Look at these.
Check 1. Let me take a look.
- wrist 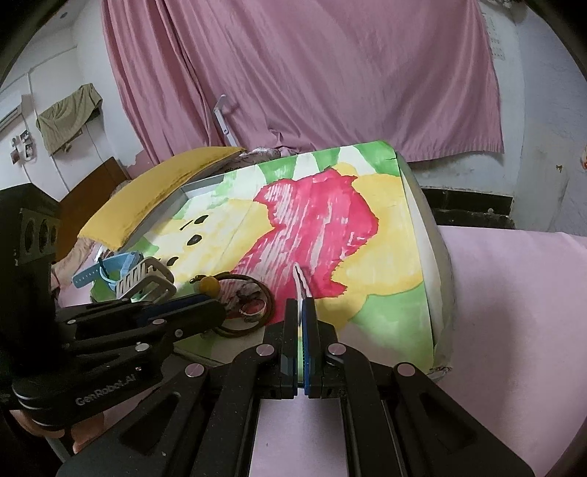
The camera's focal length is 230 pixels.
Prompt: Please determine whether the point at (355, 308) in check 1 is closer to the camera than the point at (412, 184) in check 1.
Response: Yes

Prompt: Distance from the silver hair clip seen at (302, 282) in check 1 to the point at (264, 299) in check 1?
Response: 30mm

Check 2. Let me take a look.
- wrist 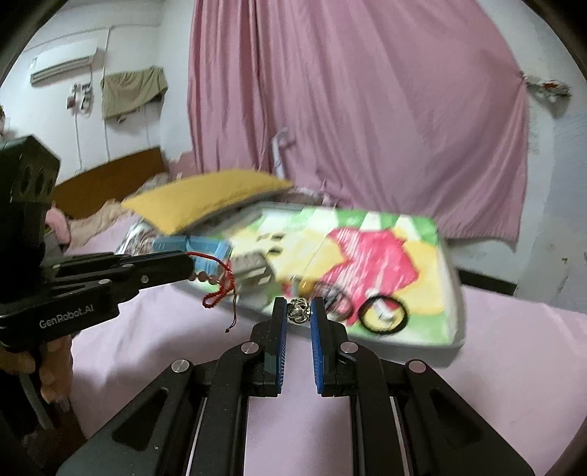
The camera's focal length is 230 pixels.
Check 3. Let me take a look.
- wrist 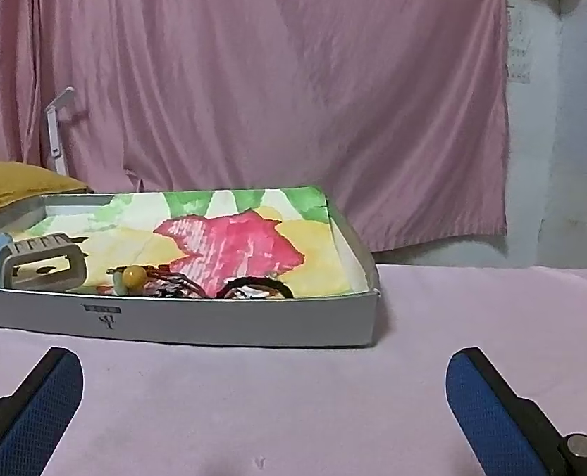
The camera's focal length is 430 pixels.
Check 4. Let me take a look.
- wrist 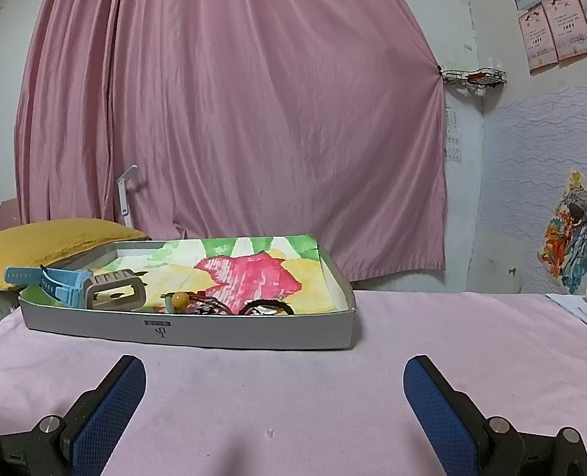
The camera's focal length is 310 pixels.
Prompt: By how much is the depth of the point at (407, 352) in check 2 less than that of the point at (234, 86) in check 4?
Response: 1093mm

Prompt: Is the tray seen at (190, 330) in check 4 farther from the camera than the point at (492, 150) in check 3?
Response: No

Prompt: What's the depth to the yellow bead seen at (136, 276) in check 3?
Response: 286mm

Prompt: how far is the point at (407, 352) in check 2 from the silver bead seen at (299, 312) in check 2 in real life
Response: 107mm

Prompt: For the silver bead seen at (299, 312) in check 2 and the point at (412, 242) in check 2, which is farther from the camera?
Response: The point at (412, 242) in check 2

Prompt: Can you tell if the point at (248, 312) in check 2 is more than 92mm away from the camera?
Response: Yes

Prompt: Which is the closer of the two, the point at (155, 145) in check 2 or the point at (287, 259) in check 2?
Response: The point at (287, 259) in check 2

